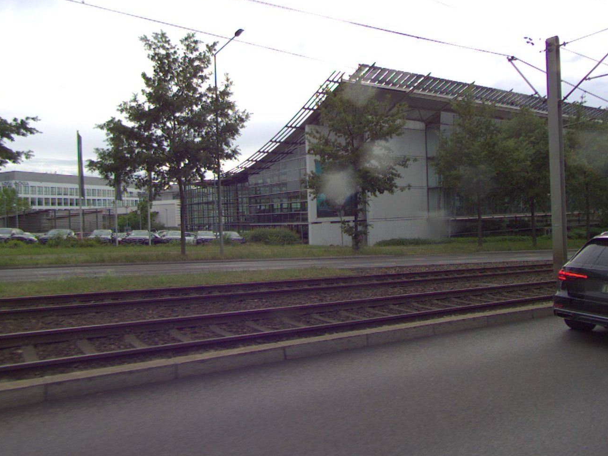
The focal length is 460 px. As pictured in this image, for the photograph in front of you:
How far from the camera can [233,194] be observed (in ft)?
215

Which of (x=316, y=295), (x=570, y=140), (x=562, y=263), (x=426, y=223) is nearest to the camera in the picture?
(x=562, y=263)

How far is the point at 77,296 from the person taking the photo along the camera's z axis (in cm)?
923

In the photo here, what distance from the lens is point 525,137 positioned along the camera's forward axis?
3771 centimetres

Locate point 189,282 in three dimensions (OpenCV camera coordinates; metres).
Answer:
(-2.95, 1.34, 11.64)

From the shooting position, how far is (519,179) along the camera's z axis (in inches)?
1624

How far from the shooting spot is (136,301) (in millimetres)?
8497

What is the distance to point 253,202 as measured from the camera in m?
62.9

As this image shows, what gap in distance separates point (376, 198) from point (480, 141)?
17.7 meters

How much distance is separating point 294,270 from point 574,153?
43320mm

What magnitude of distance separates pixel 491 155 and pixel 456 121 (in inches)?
157

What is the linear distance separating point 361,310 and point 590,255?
4.04 metres

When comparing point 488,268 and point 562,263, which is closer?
point 562,263

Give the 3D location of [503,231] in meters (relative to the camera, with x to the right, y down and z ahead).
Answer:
(22.61, 0.31, 56.10)

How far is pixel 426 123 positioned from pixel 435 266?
1741 inches

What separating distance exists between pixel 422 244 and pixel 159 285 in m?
30.4

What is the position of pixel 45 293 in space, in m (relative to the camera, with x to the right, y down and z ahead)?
(-5.23, 1.29, 8.89)

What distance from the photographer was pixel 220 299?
9.23 metres

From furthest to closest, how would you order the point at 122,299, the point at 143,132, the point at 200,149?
the point at 200,149, the point at 143,132, the point at 122,299

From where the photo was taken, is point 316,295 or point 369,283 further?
point 369,283

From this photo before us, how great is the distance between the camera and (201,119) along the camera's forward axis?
23.2 m

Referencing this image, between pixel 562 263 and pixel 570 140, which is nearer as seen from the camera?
pixel 562 263

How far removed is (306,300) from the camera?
9.35 metres
